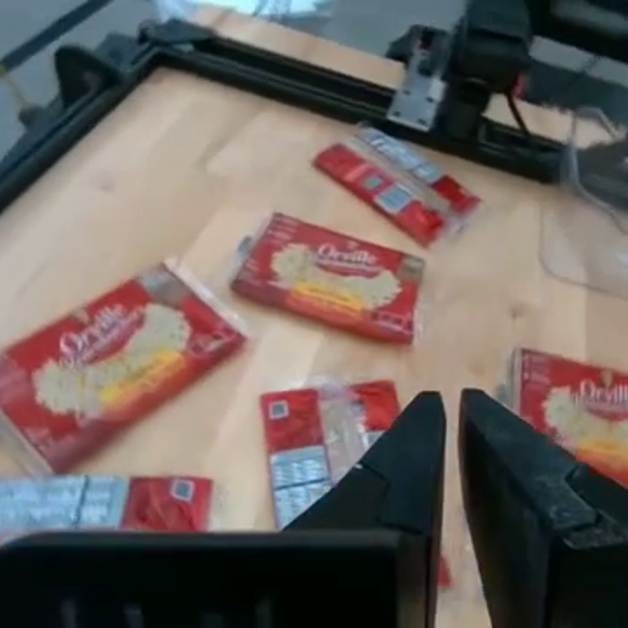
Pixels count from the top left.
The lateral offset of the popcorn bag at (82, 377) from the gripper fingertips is 0.231 m left.
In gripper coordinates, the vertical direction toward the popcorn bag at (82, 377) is down.
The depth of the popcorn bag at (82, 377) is 0.390 m.
